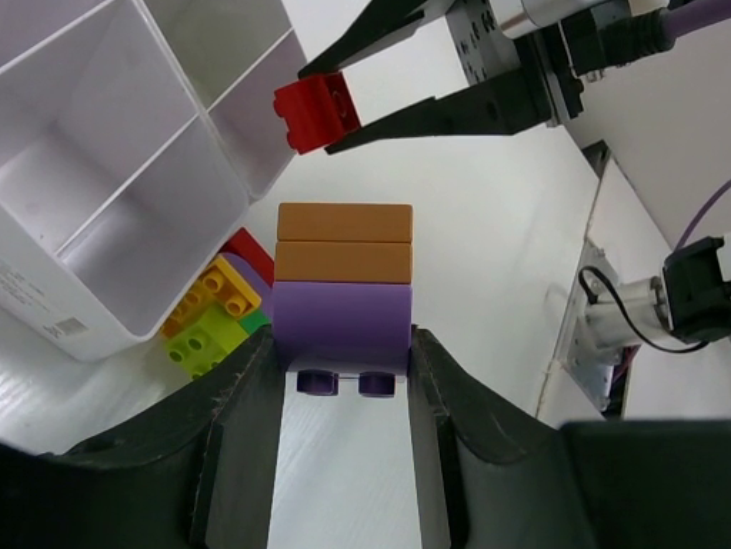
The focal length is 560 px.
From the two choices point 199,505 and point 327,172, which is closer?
point 199,505

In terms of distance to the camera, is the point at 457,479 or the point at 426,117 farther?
the point at 426,117

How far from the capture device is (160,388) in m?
0.296

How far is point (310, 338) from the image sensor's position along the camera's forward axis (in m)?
0.129

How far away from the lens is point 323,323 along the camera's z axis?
0.128 metres

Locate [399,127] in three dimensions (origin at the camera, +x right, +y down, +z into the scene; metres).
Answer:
(0.015, -0.066, 0.252)

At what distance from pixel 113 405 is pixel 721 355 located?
929 millimetres

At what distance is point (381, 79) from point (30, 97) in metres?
0.333

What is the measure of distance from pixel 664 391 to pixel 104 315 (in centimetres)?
69.3

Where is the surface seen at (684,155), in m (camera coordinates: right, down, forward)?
(0.439, -0.164, 0.759)

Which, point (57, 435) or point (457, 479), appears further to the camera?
point (57, 435)

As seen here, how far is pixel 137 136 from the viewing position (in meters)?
0.271

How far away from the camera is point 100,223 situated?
0.298m

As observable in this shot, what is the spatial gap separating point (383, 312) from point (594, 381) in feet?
1.748

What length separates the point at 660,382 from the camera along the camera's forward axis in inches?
27.43

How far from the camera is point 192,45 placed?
0.342m

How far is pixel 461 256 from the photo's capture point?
50.6 centimetres

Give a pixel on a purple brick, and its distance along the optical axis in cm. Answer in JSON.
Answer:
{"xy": [341, 320], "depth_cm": 12.7}
